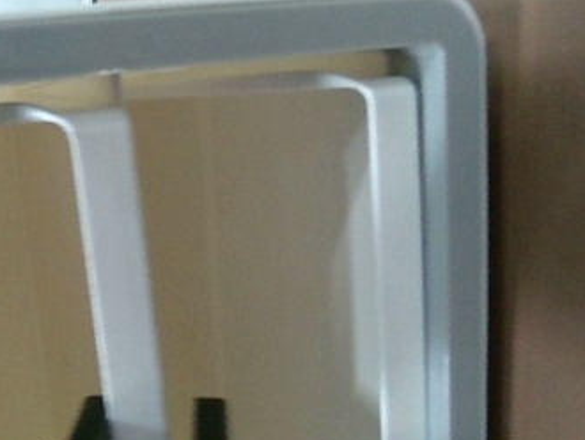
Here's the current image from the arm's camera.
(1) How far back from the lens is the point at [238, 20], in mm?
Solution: 132 mm or so.
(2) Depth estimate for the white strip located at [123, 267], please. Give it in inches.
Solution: I'd estimate 5 in.
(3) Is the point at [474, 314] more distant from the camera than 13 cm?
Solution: yes
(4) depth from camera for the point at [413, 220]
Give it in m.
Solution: I'd say 0.16 m.
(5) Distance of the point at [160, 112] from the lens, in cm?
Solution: It's 31 cm away.
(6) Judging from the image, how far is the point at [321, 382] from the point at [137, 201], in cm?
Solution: Looks like 12 cm.
